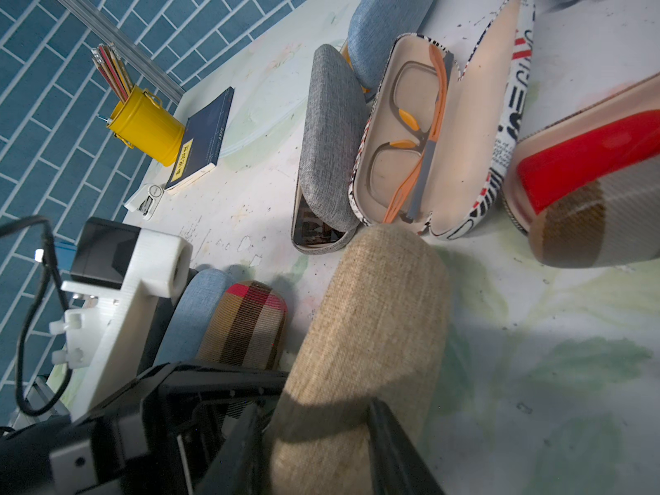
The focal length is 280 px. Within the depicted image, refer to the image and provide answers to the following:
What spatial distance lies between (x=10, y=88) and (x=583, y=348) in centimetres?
93.8

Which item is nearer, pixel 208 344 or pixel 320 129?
pixel 320 129

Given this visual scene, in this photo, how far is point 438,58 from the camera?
221 mm

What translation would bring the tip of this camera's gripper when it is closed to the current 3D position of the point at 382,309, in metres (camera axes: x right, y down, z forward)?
(0.024, -0.032, 0.010)

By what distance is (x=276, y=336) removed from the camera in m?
0.212

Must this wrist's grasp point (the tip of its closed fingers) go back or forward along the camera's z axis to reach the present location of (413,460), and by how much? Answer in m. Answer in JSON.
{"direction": "back", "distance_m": 0.025}

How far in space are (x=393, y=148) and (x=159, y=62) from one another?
0.849 meters

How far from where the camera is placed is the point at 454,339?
165 mm

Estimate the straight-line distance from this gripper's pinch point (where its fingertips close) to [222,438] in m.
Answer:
0.064

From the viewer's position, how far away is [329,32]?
1.354 feet

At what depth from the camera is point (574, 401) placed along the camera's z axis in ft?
0.428

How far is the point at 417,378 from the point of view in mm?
105

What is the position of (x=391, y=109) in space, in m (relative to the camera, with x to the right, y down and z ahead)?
(0.045, -0.095, 0.212)

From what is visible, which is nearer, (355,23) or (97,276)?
(97,276)

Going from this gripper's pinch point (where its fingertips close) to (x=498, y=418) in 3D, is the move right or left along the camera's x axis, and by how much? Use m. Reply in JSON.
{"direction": "right", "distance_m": 0.089}

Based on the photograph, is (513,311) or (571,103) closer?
(513,311)

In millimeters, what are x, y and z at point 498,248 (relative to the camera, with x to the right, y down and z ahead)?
(100, 1, 173)

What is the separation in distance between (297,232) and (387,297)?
0.465ft

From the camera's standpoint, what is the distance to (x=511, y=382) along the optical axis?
0.474 ft

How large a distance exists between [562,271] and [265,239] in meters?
0.244

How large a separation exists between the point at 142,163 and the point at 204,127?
13.55 inches

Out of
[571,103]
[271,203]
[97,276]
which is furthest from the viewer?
[271,203]

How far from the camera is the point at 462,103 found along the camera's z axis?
0.690ft

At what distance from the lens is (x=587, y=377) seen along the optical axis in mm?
131

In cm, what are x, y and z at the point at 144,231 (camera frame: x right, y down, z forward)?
(-9.4, -0.8, 13.5)

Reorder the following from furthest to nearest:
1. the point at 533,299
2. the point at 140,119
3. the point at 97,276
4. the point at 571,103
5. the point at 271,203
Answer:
the point at 140,119 → the point at 271,203 → the point at 571,103 → the point at 533,299 → the point at 97,276

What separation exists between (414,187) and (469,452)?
0.144 metres
